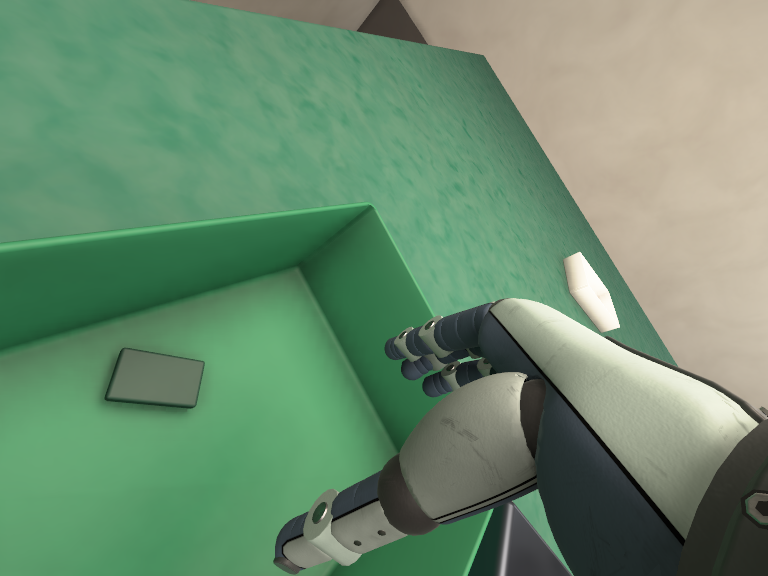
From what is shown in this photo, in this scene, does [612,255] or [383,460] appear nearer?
[383,460]

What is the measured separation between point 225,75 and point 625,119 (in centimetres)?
252.7

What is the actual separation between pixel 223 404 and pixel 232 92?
13.72 inches

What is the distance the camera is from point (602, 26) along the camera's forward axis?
1985 mm

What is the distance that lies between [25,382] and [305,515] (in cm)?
19.1

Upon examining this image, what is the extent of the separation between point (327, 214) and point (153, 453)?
0.189 metres

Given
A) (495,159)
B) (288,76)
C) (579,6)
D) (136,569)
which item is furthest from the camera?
(579,6)

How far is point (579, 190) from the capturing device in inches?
95.53

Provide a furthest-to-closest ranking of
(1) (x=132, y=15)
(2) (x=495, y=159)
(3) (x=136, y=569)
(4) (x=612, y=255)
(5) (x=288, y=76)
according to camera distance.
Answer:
(4) (x=612, y=255)
(2) (x=495, y=159)
(5) (x=288, y=76)
(1) (x=132, y=15)
(3) (x=136, y=569)

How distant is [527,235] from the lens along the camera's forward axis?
1.040 metres

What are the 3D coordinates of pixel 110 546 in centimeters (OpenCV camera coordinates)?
(-14.6, 13.8, 18.8)

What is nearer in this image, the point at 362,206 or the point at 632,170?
the point at 362,206

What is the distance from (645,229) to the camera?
2.381 meters

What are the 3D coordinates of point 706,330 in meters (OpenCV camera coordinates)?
(2.331, 0.307, 2.532)

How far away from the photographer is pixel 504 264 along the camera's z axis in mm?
801

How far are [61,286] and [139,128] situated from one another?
0.211m

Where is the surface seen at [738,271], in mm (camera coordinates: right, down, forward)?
(2311, -108, 2284)

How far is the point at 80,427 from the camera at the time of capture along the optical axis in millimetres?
198

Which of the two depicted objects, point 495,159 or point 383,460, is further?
point 495,159

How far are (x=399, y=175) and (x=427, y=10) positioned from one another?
232.8 centimetres

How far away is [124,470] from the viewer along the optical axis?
0.669 feet

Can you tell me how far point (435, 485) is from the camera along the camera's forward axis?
7.8 cm

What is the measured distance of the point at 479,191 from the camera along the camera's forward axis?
35.11 inches
